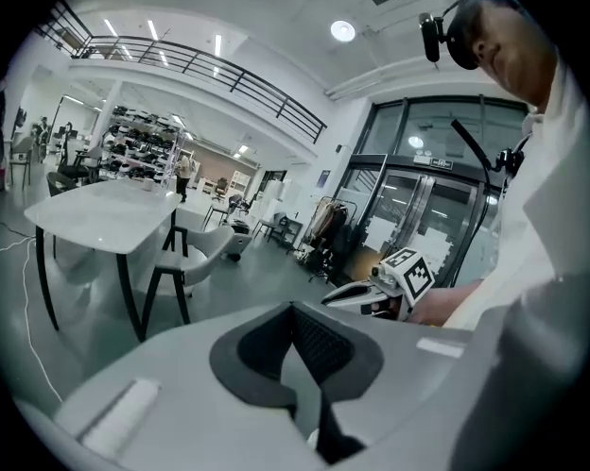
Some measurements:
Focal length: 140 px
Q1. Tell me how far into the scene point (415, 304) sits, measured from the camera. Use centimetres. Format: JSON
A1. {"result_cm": 18.6}

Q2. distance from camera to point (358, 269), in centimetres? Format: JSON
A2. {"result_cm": 238.0}

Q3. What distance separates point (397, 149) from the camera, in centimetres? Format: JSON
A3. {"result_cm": 222.1}

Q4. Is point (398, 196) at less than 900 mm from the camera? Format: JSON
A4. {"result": false}

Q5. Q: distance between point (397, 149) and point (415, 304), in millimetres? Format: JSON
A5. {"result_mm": 3263}

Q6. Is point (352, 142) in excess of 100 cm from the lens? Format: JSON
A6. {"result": true}

